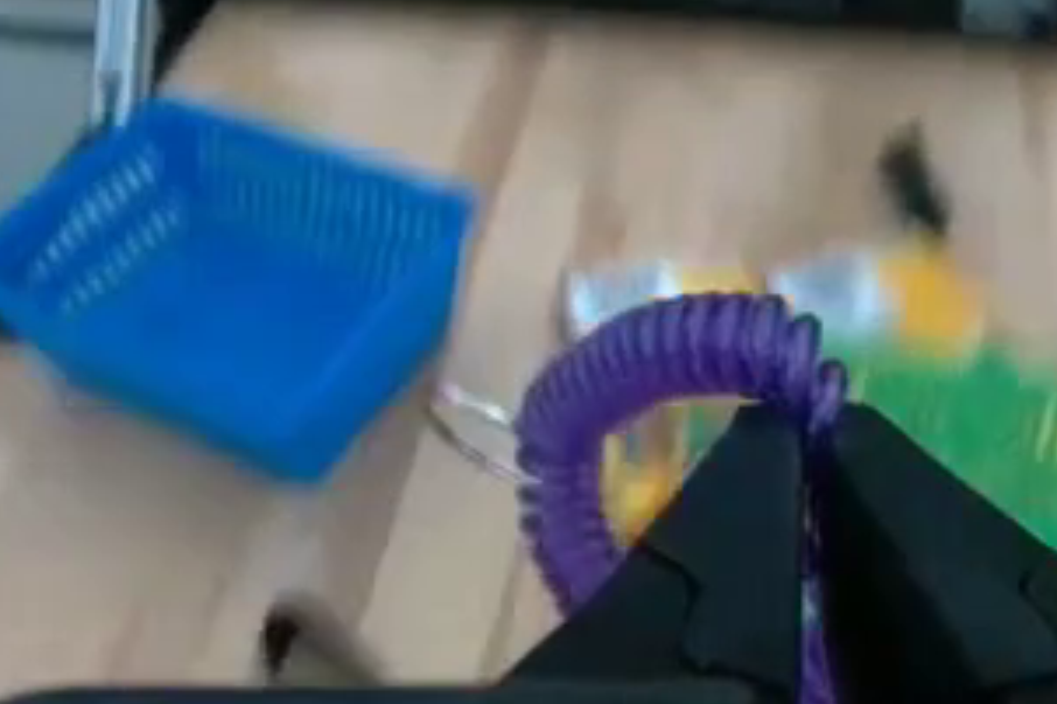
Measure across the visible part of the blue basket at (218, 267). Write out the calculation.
Actual span ≈ 15.5 cm
Opposite edges: (47, 182), (424, 358)
Apparent span = √((424 − 47)² + (358 − 182)²) = 416 px
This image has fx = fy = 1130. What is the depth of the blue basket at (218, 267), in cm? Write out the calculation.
Distance from the camera = focal length × actual span / apparent span = 1130 × 15.5 / 416 = 42.1 cm
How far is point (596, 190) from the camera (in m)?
0.499
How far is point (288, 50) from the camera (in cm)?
57.2
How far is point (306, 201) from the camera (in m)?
0.446
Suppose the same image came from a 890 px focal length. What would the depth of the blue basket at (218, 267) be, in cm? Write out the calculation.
Distance from the camera = focal length × actual span / apparent span = 890 × 15.5 / 416 = 33.2 cm
